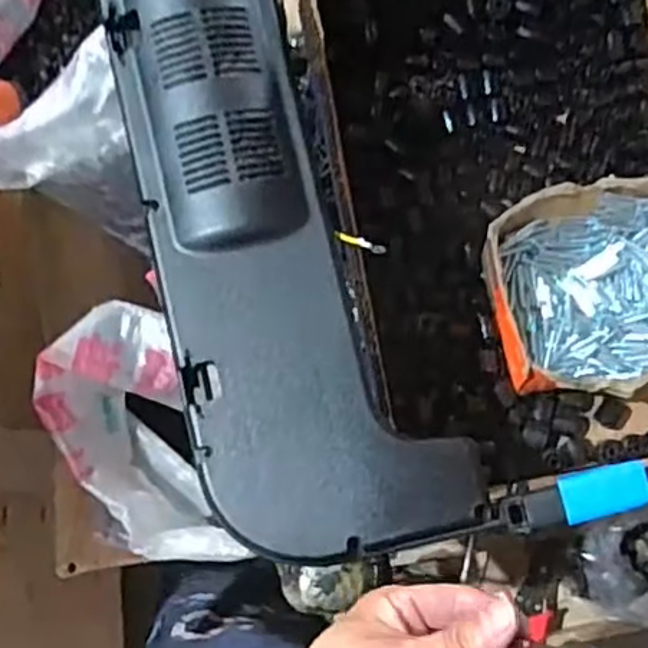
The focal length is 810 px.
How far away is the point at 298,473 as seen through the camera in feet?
1.62

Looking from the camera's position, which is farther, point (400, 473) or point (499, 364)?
point (499, 364)

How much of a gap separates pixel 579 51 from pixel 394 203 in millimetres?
224

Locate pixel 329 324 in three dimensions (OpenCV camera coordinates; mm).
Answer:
(5, 1, 514)

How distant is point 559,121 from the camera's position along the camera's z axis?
73.7 cm

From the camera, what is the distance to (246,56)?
1.856ft

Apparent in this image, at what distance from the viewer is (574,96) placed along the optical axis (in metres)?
0.74

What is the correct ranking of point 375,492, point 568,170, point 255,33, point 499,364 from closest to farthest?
point 375,492
point 255,33
point 499,364
point 568,170

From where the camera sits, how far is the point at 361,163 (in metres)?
0.71

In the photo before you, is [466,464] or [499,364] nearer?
[466,464]

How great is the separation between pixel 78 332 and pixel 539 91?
1.489 feet

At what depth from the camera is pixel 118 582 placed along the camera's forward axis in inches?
49.37

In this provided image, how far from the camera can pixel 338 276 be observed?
52.0cm

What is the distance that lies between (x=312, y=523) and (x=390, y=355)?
0.22m

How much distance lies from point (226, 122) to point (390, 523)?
27.1 centimetres

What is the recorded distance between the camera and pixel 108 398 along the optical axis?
2.480ft

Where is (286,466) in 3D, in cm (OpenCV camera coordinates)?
(-2.2, 8.8, 49.7)

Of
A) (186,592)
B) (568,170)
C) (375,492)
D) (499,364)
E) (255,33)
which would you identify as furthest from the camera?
(186,592)

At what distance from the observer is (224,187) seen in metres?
0.53

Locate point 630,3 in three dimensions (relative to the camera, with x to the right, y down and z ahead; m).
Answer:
(0.278, -0.290, 0.731)

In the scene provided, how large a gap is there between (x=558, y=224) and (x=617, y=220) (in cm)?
5.0

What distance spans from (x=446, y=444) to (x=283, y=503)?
10.6 centimetres

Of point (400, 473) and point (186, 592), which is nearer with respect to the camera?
point (400, 473)
